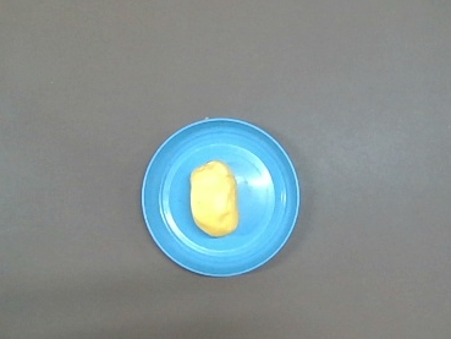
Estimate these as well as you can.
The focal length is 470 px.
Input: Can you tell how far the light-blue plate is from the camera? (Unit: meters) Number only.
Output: 0.604
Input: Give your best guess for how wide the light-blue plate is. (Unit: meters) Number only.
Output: 0.197
